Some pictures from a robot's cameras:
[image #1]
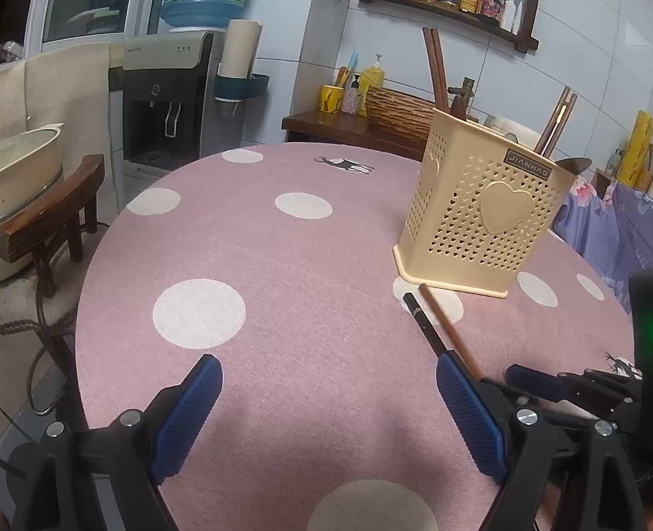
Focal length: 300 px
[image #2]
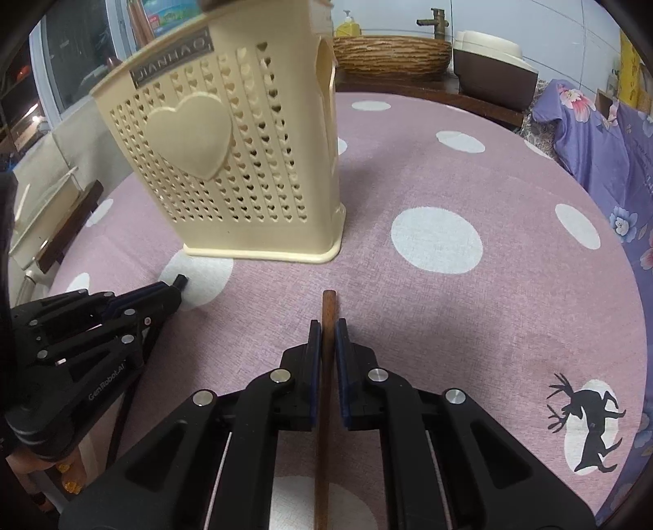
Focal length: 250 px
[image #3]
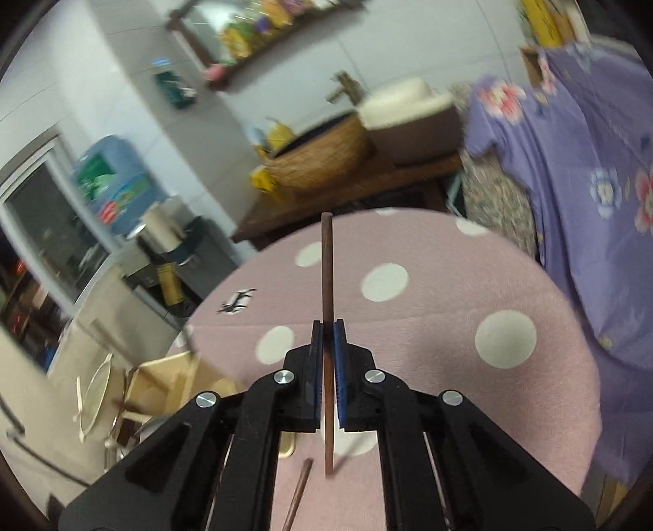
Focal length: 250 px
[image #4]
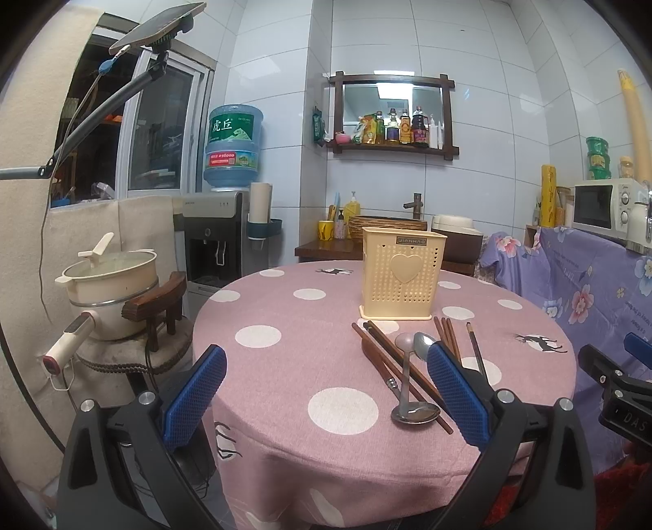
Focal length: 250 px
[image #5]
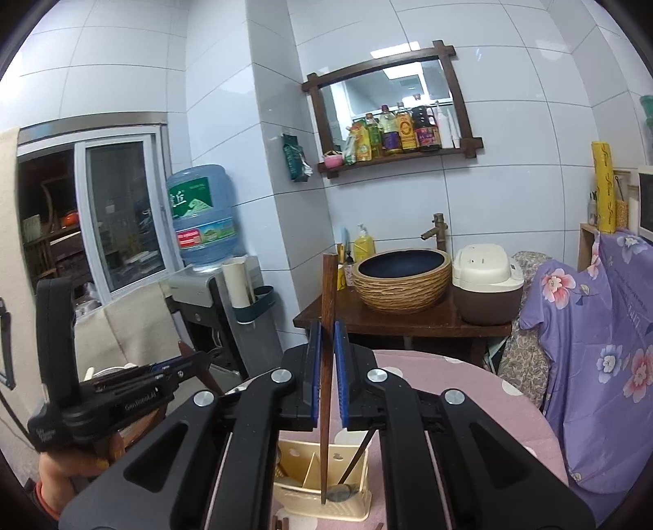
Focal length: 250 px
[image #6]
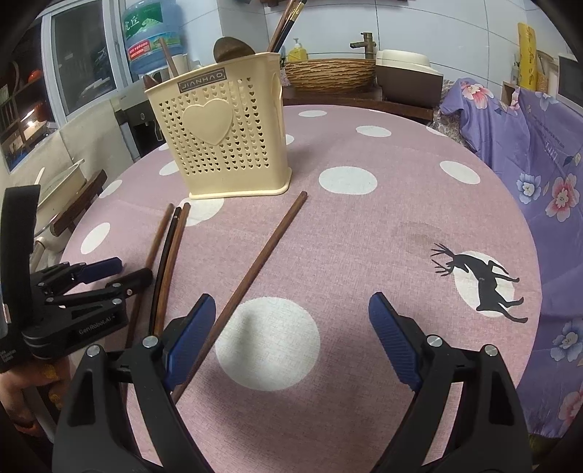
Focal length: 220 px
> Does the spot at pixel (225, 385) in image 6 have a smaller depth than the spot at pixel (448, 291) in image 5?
yes
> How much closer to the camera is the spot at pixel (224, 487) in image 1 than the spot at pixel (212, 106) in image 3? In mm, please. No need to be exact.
752
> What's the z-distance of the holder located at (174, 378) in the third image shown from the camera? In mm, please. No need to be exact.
218
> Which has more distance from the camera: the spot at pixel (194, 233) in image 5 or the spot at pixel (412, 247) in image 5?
spot at pixel (412, 247) in image 5
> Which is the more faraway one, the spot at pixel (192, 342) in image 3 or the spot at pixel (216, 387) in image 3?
spot at pixel (192, 342) in image 3
